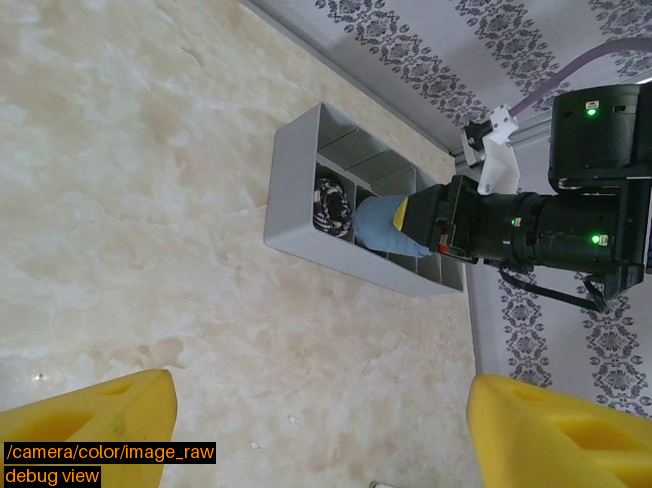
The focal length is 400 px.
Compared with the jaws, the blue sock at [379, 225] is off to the right.
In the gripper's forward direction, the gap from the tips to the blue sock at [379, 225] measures 32.3 cm.
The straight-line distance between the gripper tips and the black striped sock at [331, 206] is 32.2 cm.
